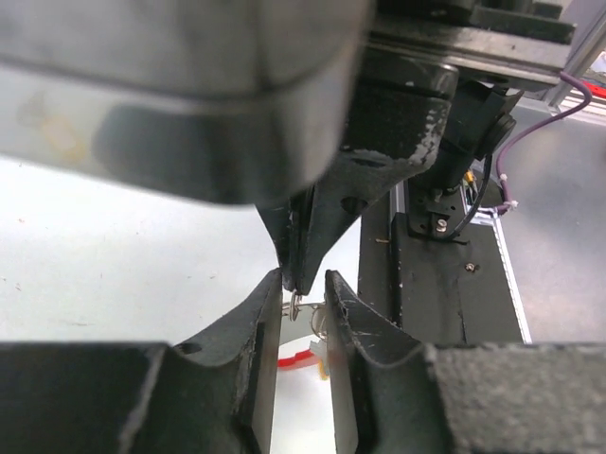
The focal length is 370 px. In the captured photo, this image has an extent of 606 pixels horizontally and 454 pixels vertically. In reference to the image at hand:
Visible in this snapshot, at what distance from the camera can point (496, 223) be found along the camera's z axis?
44.2 centimetres

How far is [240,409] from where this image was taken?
2.63 inches

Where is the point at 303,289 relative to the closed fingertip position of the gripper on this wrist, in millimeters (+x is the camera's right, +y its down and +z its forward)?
(1, 9, 16)

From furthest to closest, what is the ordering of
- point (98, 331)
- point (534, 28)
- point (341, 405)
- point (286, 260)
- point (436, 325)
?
point (436, 325)
point (98, 331)
point (286, 260)
point (341, 405)
point (534, 28)

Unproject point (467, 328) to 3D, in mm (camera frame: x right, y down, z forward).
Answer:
(150, 92, 343)

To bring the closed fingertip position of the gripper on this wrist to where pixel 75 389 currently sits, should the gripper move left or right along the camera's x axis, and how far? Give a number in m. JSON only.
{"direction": "left", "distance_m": 0.018}

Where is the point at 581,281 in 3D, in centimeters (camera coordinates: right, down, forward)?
(30.7, 5.7, 40.7)

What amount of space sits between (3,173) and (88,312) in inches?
7.80

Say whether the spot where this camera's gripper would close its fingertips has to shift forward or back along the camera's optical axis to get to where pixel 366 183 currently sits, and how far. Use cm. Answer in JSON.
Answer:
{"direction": "back", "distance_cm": 5.3}

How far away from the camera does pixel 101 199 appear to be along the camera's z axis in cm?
37.7

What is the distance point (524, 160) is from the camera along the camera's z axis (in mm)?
540

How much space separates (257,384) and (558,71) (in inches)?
3.52

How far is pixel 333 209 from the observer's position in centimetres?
11.4

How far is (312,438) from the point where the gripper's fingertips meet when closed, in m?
0.182

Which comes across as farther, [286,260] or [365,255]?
[365,255]

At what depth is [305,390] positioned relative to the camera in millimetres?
292

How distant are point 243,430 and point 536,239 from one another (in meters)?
0.467

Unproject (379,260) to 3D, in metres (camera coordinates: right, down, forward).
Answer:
(0.078, 0.033, 0.394)

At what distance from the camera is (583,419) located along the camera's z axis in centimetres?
3.0

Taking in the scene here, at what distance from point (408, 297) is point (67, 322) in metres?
0.297

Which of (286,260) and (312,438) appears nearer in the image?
(286,260)

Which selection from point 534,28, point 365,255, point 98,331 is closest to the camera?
point 534,28

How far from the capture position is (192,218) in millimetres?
379

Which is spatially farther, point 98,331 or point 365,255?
point 365,255

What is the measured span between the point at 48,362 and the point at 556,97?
834 mm

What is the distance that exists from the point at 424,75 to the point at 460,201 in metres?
0.417

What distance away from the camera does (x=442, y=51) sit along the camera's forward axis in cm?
6.4
